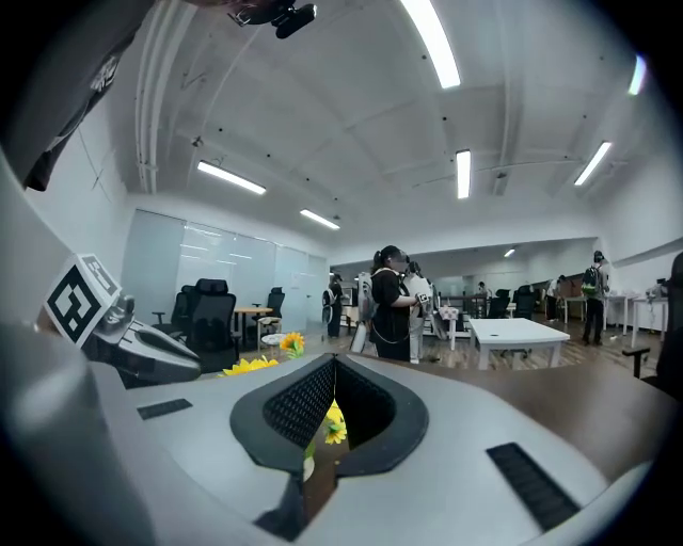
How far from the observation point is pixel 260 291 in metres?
3.602

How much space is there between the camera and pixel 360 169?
9.842ft

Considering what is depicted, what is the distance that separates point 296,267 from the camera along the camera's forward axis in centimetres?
440.1

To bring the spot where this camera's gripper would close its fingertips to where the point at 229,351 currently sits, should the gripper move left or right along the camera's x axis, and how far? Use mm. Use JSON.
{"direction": "left", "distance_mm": 1210}

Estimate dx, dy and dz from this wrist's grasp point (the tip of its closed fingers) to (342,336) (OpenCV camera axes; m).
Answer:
(0.023, 1.530, 3.750)

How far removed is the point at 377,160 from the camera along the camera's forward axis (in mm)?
2748

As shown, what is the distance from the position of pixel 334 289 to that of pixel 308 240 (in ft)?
6.298

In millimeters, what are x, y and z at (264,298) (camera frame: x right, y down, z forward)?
(-1860, 602, 3636)

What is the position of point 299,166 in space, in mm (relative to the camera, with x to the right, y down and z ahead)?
(-861, -2181, 2893)

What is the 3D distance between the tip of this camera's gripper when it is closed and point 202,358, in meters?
1.989

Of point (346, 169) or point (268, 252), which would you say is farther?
point (268, 252)

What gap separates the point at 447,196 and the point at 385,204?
1.649 m

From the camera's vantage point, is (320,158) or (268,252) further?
(268,252)

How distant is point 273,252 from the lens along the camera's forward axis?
3.950m

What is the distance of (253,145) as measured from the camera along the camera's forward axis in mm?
2225

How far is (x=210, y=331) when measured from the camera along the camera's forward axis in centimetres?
135.7

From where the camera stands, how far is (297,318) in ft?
13.883

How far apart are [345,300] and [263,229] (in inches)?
108.41

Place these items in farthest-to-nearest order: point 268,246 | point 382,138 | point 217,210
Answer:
point 268,246 → point 217,210 → point 382,138

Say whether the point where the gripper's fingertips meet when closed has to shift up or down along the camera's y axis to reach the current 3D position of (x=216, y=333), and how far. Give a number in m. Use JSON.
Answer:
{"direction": "down", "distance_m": 0.587}

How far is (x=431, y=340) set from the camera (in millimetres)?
3217

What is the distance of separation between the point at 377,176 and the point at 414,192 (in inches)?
43.25

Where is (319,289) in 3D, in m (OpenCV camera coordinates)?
(-0.676, 0.511, 4.941)

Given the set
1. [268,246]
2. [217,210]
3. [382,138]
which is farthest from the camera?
[268,246]

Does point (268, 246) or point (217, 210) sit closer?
point (217, 210)

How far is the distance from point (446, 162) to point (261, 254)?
4546 mm

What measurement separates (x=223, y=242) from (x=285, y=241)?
1.590m
